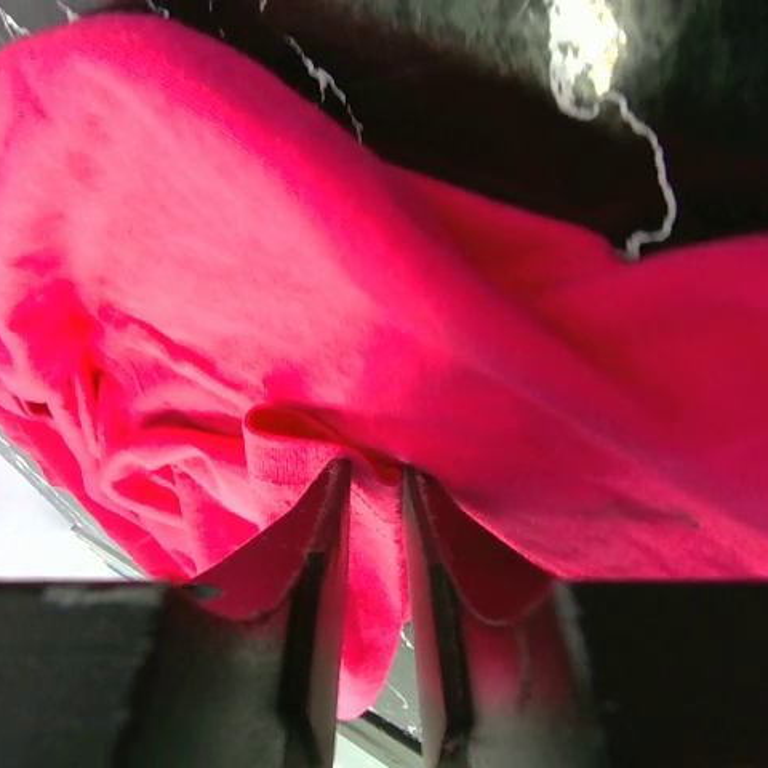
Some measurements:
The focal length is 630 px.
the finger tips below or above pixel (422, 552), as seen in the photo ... above
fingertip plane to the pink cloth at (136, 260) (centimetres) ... 3.5
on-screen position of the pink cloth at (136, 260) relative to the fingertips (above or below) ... above
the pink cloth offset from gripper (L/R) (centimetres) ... left 5.5
